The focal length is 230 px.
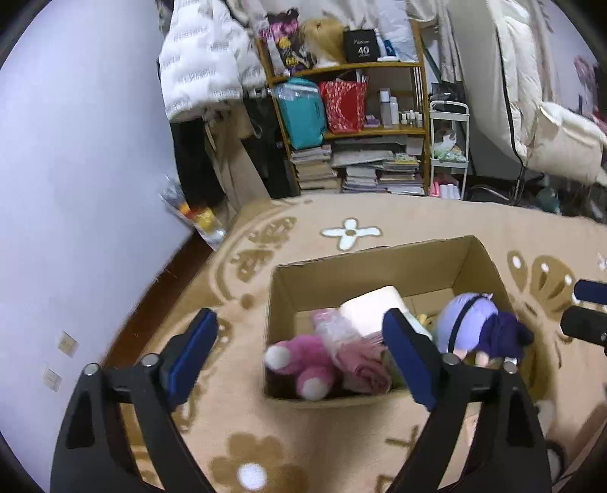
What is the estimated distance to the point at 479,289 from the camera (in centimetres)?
21.2

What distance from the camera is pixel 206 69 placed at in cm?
57.6

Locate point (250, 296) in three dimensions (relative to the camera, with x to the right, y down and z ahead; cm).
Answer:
(-8.0, 7.9, 36.5)

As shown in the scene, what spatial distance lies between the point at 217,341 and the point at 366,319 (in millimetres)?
222

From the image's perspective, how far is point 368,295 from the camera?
25.9 centimetres

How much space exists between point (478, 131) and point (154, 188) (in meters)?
1.748

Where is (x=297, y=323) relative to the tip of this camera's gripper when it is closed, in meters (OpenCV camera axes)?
(-0.004, 0.069, 0.179)

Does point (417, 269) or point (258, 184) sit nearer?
point (417, 269)

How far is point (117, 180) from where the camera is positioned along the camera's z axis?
0.773 m

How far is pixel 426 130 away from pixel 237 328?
104.8cm

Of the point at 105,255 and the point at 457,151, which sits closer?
the point at 105,255

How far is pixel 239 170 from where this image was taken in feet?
3.444

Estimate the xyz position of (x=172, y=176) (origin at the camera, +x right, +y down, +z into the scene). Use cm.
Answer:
(-65.2, -36.0, 102.7)

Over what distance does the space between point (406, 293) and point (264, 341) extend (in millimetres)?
205

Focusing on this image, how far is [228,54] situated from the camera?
1.958 ft

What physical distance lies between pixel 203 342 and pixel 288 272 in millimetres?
171

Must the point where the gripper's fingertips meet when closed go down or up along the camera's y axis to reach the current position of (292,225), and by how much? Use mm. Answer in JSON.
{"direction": "up", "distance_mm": 82}

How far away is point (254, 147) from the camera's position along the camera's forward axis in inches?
41.91

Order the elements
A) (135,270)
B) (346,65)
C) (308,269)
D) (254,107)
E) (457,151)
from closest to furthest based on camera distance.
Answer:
(308,269) < (346,65) < (457,151) < (135,270) < (254,107)

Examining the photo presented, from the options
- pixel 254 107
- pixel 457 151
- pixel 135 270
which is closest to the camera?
pixel 457 151

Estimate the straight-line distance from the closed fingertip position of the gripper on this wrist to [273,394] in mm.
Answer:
95

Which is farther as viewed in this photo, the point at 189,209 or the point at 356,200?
the point at 189,209

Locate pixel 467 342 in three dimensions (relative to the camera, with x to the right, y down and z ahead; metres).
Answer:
(0.138, 0.079, 0.145)

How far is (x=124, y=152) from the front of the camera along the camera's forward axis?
774 millimetres

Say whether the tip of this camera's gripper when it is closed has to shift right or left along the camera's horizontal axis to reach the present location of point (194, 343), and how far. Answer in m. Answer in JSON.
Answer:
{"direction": "left", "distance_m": 0.041}

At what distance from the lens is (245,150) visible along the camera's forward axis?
1.003 metres

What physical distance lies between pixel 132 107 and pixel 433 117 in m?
1.371
